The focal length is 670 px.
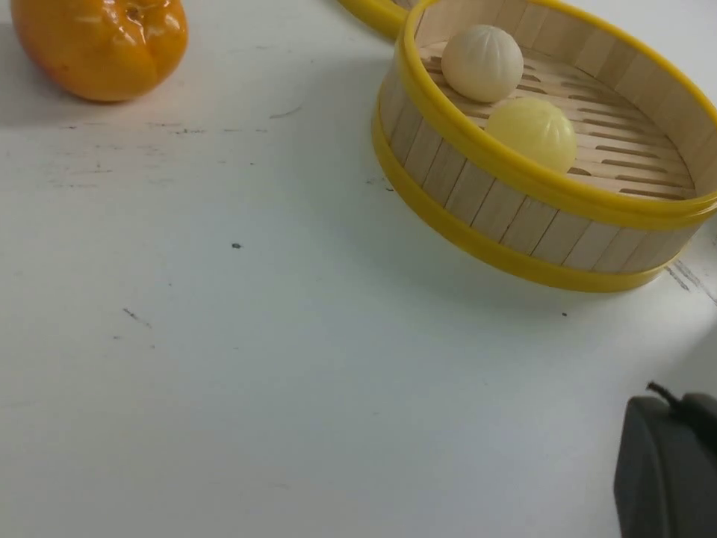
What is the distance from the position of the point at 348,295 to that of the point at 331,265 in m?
0.020

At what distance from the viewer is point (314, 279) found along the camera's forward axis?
1.089 ft

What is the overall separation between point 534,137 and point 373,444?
0.190 metres

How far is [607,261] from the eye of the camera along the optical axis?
14.33 inches

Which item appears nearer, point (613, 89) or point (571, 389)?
point (571, 389)

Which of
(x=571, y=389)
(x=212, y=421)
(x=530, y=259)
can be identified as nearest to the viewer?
(x=212, y=421)

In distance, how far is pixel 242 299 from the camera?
31.2 centimetres

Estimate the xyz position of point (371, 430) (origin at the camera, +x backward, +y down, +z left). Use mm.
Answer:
(-284, 68, -6)

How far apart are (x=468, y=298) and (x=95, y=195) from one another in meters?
0.189

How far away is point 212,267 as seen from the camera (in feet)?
1.050

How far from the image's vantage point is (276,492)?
0.839 ft

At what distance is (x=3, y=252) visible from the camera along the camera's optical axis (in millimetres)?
297

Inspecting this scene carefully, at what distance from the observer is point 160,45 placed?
13.89 inches

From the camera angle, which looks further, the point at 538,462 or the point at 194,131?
the point at 194,131

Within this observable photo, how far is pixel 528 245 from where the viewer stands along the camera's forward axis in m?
0.360

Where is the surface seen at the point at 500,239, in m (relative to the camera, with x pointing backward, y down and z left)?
(-0.363, -0.016, -0.077)

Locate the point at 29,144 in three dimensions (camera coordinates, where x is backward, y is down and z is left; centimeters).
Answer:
(-34.2, -6.0, 15.8)

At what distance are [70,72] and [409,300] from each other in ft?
0.652

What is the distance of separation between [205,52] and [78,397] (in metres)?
0.250

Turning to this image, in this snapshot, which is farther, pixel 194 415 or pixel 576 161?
pixel 576 161

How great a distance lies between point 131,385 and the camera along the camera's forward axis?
27.0cm

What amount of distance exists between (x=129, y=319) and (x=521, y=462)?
17.9cm

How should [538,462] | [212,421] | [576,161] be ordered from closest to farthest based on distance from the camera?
1. [212,421]
2. [538,462]
3. [576,161]
